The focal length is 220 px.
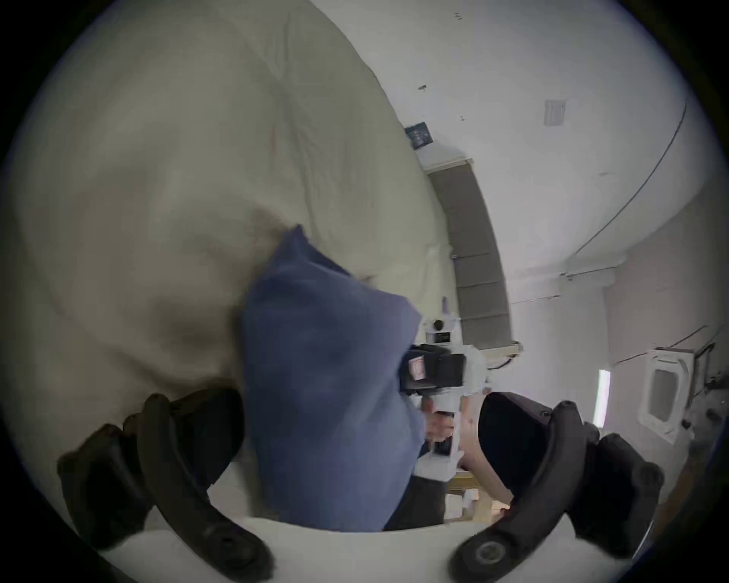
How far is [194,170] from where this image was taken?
2.82 inches

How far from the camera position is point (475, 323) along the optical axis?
968 mm

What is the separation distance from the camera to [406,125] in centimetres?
93.0

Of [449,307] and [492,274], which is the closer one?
[449,307]

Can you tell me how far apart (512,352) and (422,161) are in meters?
1.252

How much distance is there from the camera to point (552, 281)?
3.497m

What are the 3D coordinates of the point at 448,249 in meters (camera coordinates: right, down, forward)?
(0.411, -0.215, 1.003)

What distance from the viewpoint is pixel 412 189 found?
54.7 centimetres

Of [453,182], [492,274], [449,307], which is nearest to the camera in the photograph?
[449,307]

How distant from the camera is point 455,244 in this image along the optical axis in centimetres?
106.2

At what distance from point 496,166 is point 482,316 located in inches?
43.90

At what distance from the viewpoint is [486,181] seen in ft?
4.448

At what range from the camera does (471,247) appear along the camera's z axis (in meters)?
1.029

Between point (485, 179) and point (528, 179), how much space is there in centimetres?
42.4

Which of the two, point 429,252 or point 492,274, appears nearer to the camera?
point 429,252

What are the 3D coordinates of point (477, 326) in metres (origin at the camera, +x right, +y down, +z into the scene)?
(0.554, 0.169, 0.963)

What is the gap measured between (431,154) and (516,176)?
774 mm

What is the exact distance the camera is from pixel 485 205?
40.98 inches

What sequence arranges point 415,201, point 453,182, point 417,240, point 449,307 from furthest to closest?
point 453,182 → point 449,307 → point 415,201 → point 417,240

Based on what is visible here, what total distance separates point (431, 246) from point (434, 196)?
1.931 feet

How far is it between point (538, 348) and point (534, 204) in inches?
120.04

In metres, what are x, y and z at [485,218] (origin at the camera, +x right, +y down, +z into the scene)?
(0.666, -0.412, 1.029)

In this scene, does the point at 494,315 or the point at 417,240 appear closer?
the point at 417,240
